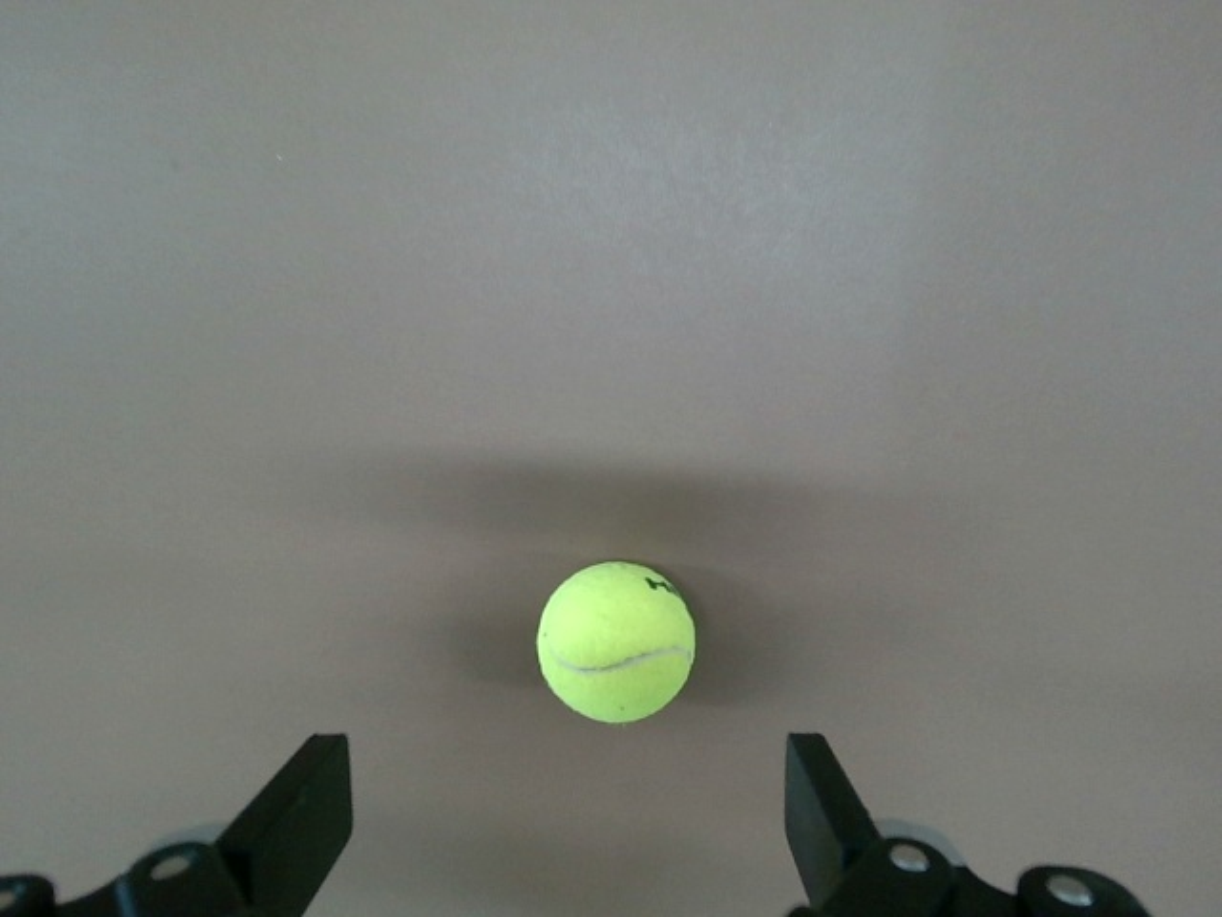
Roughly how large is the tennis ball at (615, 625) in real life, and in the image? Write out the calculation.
True size ≈ 6.6 cm
Endpoints: (615, 562), (615, 723)
Size in pixels = 723 - 562 = 161 px
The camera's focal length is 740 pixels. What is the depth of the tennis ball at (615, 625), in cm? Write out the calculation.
Depth = focal length × true size / size in pixels = 740 × 6.6 / 161 = 30.3 cm
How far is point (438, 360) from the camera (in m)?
0.32
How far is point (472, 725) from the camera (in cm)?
35.5
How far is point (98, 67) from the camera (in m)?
0.31
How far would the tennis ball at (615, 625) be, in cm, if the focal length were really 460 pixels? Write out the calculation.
Depth = focal length × true size / size in pixels = 460 × 6.6 / 161 = 18.9 cm
